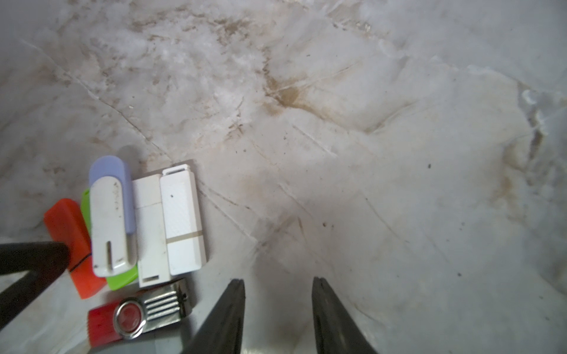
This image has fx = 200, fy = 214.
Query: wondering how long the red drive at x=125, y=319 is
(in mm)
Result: 53 mm
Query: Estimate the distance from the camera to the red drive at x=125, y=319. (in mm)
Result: 102 mm
